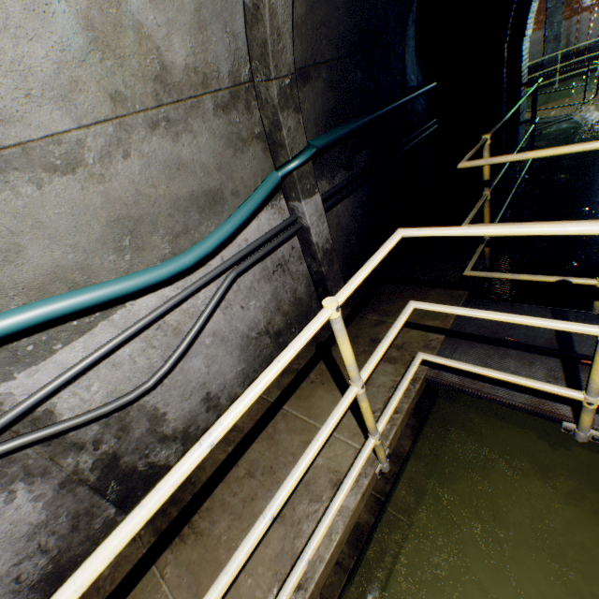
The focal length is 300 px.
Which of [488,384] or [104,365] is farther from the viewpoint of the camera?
[488,384]

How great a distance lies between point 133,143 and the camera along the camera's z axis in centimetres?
181

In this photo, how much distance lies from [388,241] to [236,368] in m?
1.81

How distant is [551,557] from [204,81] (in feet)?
13.0

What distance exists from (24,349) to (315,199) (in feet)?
7.85

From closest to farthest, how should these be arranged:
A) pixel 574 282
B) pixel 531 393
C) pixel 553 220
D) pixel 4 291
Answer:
pixel 4 291 < pixel 531 393 < pixel 574 282 < pixel 553 220

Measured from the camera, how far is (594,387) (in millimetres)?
1488

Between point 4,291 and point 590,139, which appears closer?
point 4,291

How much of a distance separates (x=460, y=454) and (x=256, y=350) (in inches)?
81.4

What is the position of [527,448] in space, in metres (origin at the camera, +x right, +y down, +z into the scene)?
(1.95, 1.28, 2.56)

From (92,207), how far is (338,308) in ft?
5.06

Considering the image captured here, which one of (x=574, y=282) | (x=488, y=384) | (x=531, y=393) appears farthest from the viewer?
(x=574, y=282)

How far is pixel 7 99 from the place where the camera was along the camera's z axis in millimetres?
1354

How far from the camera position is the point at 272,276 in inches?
114

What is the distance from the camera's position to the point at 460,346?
2.44m

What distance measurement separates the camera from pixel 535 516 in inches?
86.4

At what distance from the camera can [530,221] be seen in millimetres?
5215

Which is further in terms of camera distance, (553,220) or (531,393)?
(553,220)

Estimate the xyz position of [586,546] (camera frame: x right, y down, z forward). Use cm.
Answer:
(191, 164, 200)

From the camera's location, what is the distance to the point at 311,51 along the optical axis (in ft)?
8.79

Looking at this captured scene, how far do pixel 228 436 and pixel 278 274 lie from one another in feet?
4.91

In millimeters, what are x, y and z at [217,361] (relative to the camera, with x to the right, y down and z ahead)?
(-701, 533, 2564)

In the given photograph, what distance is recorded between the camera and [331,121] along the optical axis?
124 inches
